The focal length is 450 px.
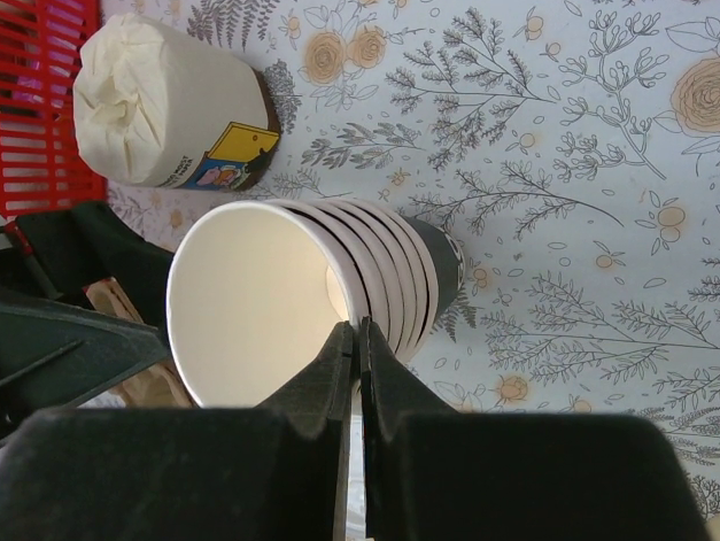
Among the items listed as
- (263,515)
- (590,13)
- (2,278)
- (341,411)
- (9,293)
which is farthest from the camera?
(590,13)

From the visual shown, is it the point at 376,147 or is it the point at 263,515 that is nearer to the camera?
the point at 263,515

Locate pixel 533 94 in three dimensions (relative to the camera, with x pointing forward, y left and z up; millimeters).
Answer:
(282, -109, 110)

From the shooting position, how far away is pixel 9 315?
0.186 m

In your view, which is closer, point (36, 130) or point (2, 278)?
point (2, 278)

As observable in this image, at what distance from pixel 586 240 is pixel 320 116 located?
222 mm

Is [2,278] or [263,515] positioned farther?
[2,278]

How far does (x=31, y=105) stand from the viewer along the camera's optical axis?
0.457 metres

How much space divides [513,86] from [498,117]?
2.0cm

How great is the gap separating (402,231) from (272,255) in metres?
0.058

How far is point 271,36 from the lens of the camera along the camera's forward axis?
0.384 meters

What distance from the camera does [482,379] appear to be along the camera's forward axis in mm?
326

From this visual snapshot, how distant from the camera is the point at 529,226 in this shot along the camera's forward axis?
294 millimetres

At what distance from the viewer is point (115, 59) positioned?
1.011ft

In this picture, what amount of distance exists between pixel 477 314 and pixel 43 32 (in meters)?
0.506

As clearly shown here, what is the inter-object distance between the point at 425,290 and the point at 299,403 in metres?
0.124

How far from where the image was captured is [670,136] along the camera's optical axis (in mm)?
248

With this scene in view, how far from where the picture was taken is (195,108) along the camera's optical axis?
0.314m

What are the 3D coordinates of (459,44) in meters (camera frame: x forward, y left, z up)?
(0.302, -0.067, 0.152)

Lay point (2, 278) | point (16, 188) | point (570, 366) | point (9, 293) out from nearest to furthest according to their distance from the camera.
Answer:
point (9, 293), point (2, 278), point (570, 366), point (16, 188)

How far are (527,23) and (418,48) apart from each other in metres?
0.074

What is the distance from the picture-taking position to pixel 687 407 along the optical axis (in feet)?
0.857

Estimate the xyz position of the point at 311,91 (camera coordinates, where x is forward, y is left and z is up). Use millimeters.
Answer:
(370, 40, 147)
